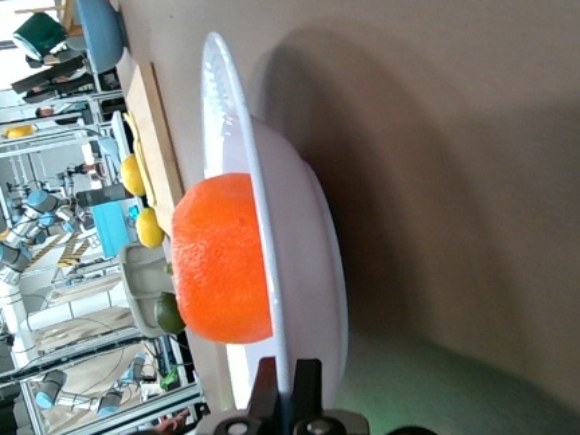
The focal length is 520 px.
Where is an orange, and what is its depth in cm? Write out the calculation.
Pixel: (218, 259)
Edge pixels: (206, 180), (227, 343)
Size in the image = sqrt((227 - 206)^2 + (343 - 180)^2) = 164 px
Physical size: about 6.8 cm
Depth = focal length * physical size / size in the image = 520 * 6.8 / 164 = 21.6 cm
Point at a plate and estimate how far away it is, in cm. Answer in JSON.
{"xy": [294, 220], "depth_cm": 16.6}
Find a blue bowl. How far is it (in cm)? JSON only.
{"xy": [101, 22], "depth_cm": 82.2}
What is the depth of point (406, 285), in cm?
18.4
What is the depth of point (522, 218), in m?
0.124
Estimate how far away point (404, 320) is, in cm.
19.1
